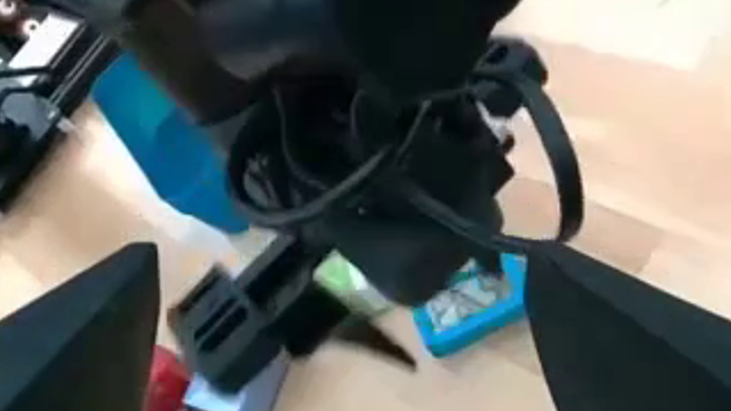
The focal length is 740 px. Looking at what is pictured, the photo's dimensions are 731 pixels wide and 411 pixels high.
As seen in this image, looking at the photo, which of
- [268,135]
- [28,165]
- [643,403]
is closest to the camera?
[643,403]

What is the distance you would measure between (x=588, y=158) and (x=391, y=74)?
0.875ft

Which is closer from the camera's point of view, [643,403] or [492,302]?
[643,403]

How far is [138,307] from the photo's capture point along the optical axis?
9.2 cm

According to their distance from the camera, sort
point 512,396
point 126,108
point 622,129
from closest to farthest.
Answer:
point 512,396
point 622,129
point 126,108

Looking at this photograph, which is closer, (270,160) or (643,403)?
(643,403)

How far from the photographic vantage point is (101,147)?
64.5cm

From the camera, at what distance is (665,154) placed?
0.403m

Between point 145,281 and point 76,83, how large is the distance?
2.185 feet

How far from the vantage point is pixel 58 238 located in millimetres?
605

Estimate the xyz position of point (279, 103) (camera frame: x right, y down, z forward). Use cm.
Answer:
(-2.8, -3.3, 23.4)

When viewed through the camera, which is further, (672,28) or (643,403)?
(672,28)

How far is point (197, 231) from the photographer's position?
0.535m

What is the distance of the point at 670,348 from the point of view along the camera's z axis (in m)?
0.078

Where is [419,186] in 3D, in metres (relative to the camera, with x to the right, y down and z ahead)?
(0.015, -0.006, 0.228)

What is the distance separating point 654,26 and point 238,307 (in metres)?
0.305

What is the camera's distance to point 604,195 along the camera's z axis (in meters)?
0.407

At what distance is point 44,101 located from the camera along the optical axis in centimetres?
67.7

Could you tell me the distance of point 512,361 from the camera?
38.4cm

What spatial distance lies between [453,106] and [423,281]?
0.059m

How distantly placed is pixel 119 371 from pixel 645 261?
1.102 ft

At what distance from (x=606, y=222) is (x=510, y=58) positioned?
140 mm

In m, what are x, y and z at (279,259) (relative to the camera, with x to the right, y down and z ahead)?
(-0.034, 0.020, 0.288)
